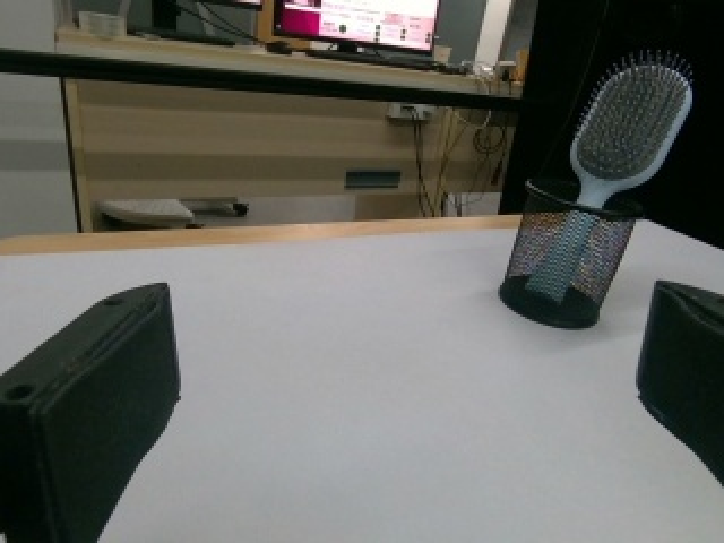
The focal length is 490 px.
camera depth of the brush - 0.383m
width across the cup @ column 571, row 236 - 0.077m
the brush @ column 641, row 102 to the cup @ column 571, row 236 straight line - 0.126m
